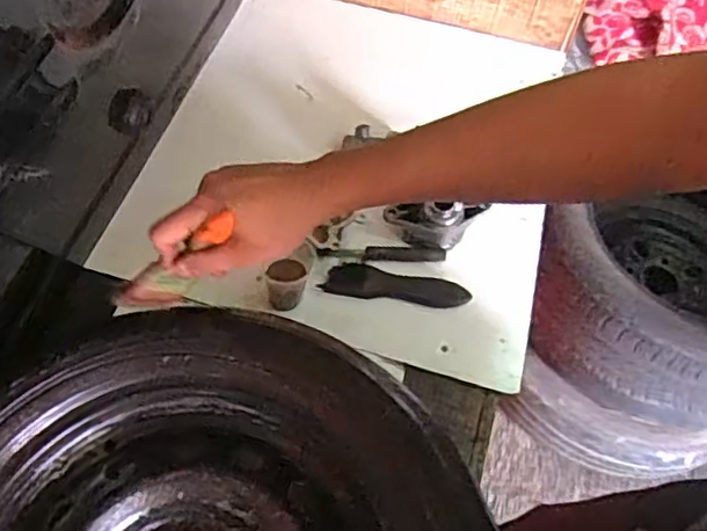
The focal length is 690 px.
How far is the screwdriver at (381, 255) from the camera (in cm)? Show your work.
Opposite edges: (316, 254), (446, 254)
Real size across the line of sight ≈ 17.1 cm
Size in pixels = 446 − 316 = 130 px
Depth = focal length × real size ÷ size in pixels = 690 × 17.1 ÷ 130 = 90.8 cm
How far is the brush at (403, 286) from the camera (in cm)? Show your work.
Opposite edges: (327, 275), (471, 299)
Real size across the line of sight ≈ 18.8 cm
Size in pixels = √((471 − 327)² + (299 − 275)²) = 146 px
Depth = focal length × real size ÷ size in pixels = 690 × 18.8 ÷ 146 = 88.8 cm
